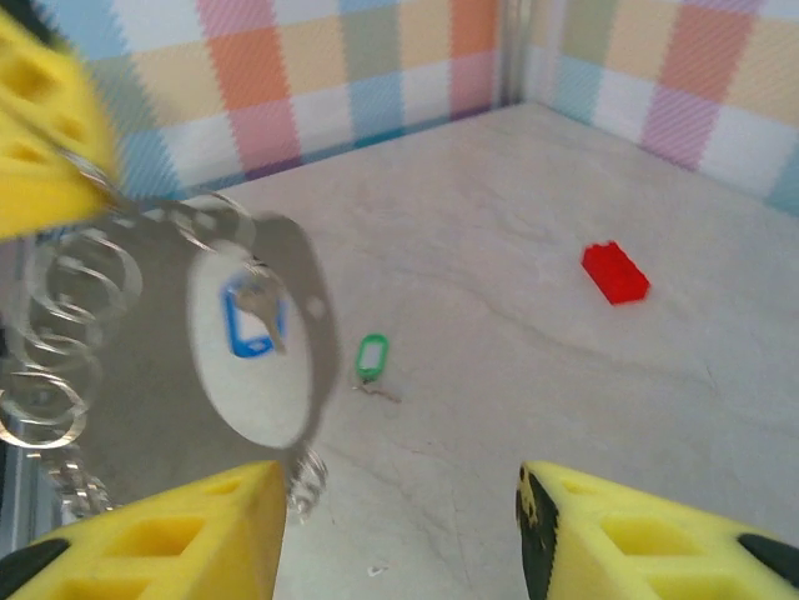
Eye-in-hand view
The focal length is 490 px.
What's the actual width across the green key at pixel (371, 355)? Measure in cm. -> 2.5 centimeters.
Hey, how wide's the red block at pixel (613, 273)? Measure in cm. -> 3.7 centimeters.
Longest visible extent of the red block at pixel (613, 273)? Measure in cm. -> 6.7 centimeters.
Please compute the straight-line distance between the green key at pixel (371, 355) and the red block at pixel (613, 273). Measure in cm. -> 22.7 centimeters.
